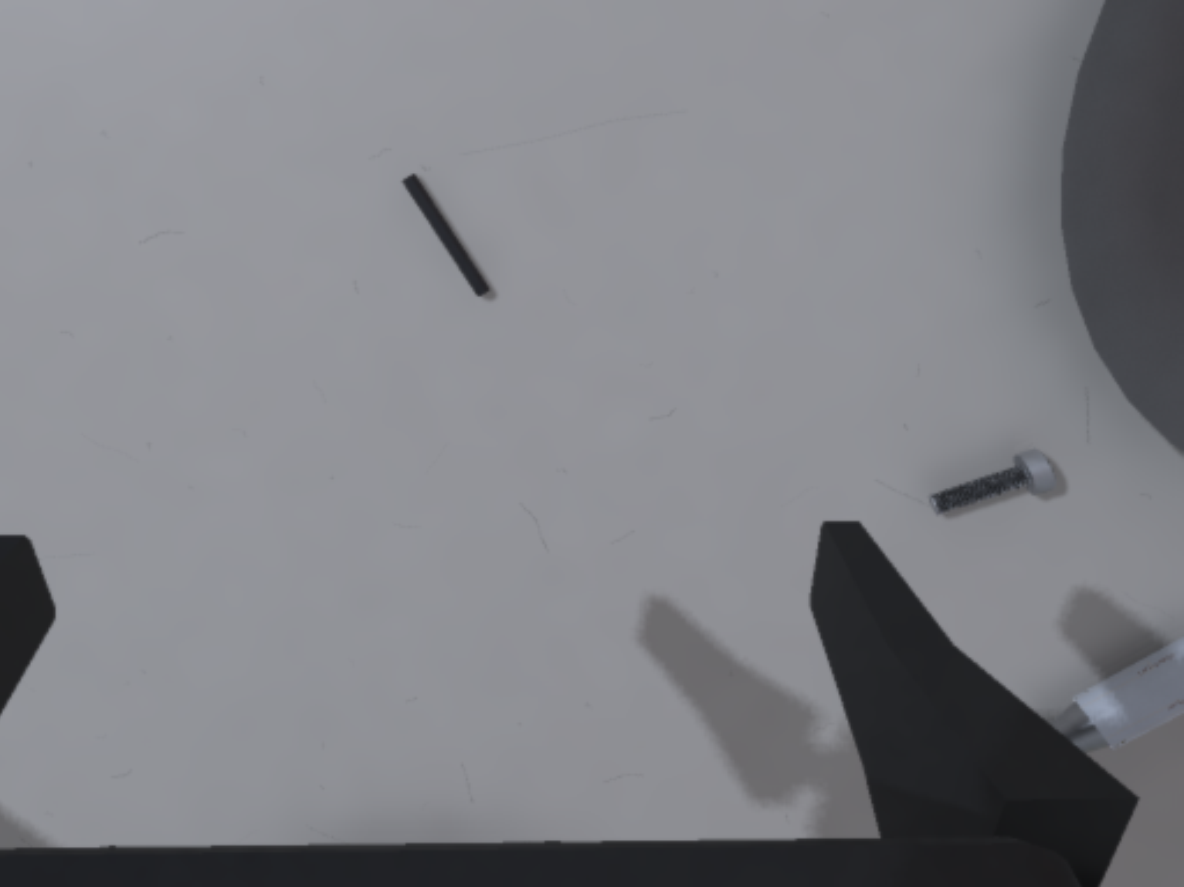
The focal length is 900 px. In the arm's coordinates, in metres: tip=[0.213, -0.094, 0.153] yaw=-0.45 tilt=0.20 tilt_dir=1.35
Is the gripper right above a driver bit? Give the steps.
Driver bit: at (446, 235)
Where the gripper would land: (503, 338)
Error right in the picture ≈ -0.013 m
Error up in the picture ≈ 0.028 m
Picture right, in the arm's axes = (cos(yaw), sin(yaw)) = (cos(-0.45), sin(-0.45)) = (0.900, -0.435)
Picture up, in the arm's axes = (-sin(yaw), cos(yaw)) = (0.435, 0.900)
Move = error right × picture right + error up × picture up = -0.013 × (0.900, -0.435) + 0.028 × (0.435, 0.900) = (0.000, 0.031) m
Target = tip + move = (0.213, -0.094) + (0.000, 0.031) = (0.213, -0.063) m
Distance to move = √(0.000² + 0.031²) = 0.031 m
Lined up (within 0.02 m)? 0.031 ≥ 0.02, so no
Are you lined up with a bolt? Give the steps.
Bolt: at (999, 482)
Where the gripper would land: (503, 338)
Error right in the picture ≈ 0.131 m
Error up in the picture ≈ -0.038 m
Picture right, in the arm's axes = (cos(yaw), sin(yaw)) = (cos(-0.45), sin(-0.45)) = (0.900, -0.435)
Picture up, in the arm's axes = (-sin(yaw), cos(yaw)) = (0.435, 0.900)
Move = error right × picture right + error up × picture up = 0.131 × (0.900, -0.435) + (-0.038) × (0.435, 0.900) = (0.101, -0.091) m
Target = tip + move = (0.213, -0.094) + (0.101, -0.091) = (0.314, -0.185) m
Distance to move = √(0.101² + (-0.091)²) = 0.136 m
Lined up (within 0.02 m)? 0.136 ≥ 0.02, so no
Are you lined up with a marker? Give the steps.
Marker: at (1127, 702)
Where the gripper would land: (503, 338)
Error right in the picture ≈ 0.171 m
Error up in the picture ≈ -0.101 m
Picture right, in the arm's axes = (cos(yaw), sin(yaw)) = (cos(-0.45), sin(-0.45)) = (0.900, -0.435)
Picture up, in the arm's axes = (-sin(yaw), cos(yaw)) = (0.435, 0.900)
Move = error right × picture right + error up × picture up = 0.171 × (0.900, -0.435) + (-0.101) × (0.435, 0.900) = (0.110, -0.165) m
Target = tip + move = (0.213, -0.094) + (0.110, -0.165) = (0.323, -0.259) m
Distance to move = √(0.110² + (-0.165)²) = 0.198 m
Lined up (within 0.02 m)? 0.198 ≥ 0.02, so no
